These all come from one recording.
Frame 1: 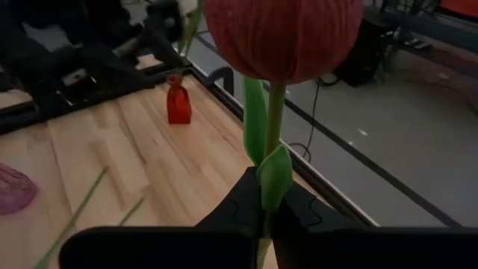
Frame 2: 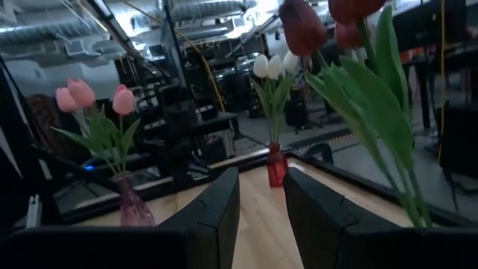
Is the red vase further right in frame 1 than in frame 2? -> No
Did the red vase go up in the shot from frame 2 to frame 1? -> Yes
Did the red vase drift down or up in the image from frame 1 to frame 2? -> Down
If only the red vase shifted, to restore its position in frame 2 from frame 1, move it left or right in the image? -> Right
